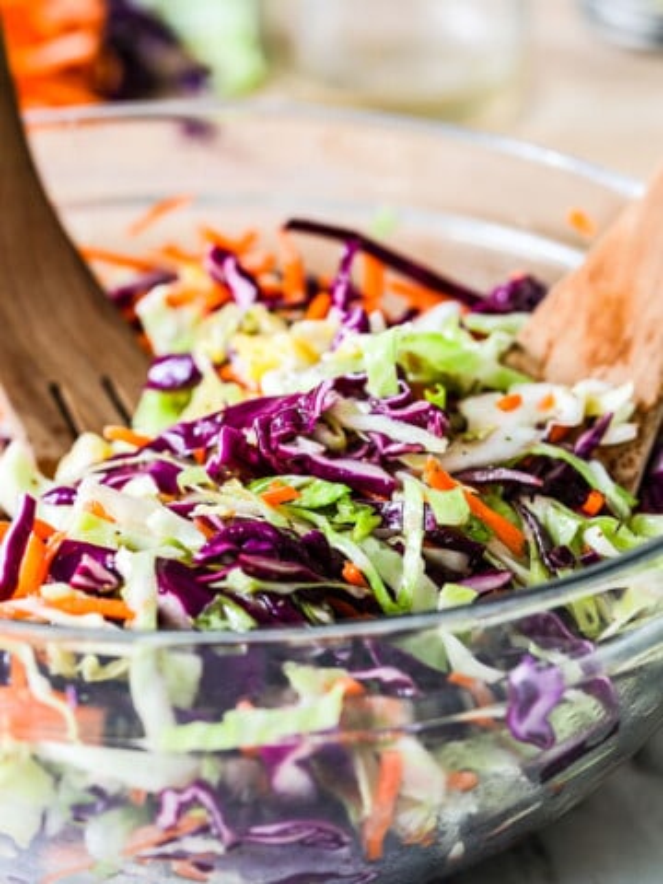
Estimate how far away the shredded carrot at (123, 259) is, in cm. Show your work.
Endpoints: (81, 254), (167, 270)
True size ≈ 3.9 cm
Apparent size = √((167 − 81)² + (270 − 254)²) = 87 px
Focal length ≈ 1750 px
Depth = focal length × true size ÷ apparent size = 1750 × 3.9 ÷ 87 = 78.4 cm
